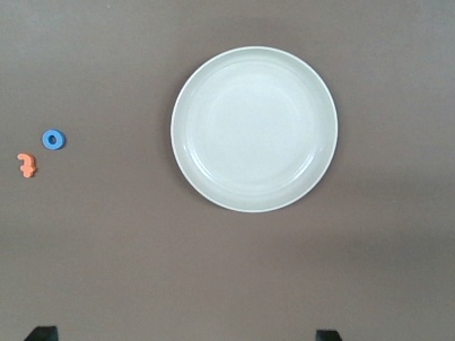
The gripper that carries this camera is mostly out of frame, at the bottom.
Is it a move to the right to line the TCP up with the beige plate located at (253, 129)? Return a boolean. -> true
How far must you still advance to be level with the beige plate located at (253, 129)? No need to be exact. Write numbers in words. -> three hundred ninety millimetres
